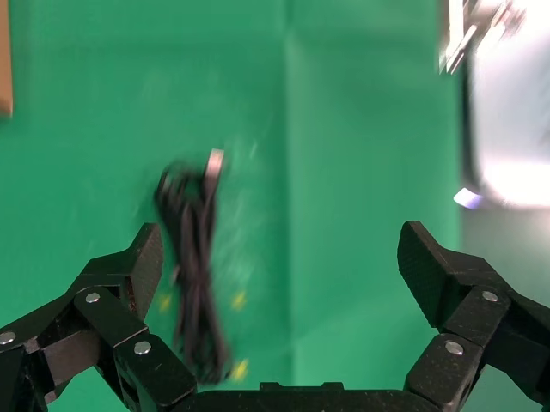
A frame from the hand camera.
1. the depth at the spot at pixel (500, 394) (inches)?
13.1 in
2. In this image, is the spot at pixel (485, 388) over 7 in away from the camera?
yep
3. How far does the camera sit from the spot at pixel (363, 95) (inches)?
12.1 in
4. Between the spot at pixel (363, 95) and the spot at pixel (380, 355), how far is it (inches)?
8.5 in
